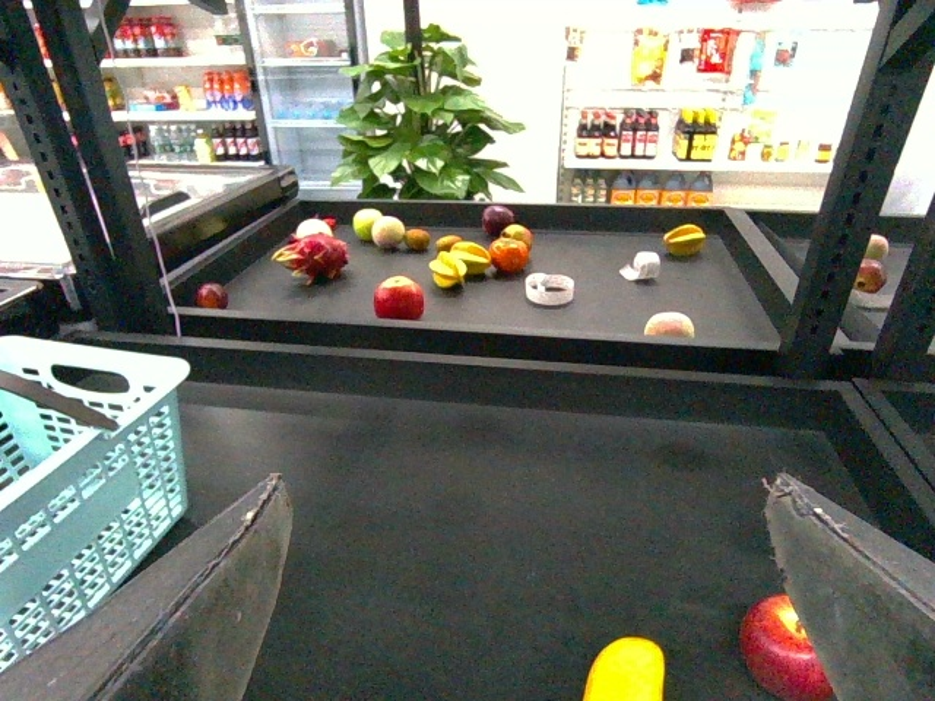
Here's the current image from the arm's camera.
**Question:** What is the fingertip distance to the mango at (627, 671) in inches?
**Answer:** 17.6 inches in a straight line.

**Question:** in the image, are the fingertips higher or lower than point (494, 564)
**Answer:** The fingertips are higher in the image.

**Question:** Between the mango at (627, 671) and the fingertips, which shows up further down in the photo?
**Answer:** In the photo, the mango at (627, 671) appears further down.

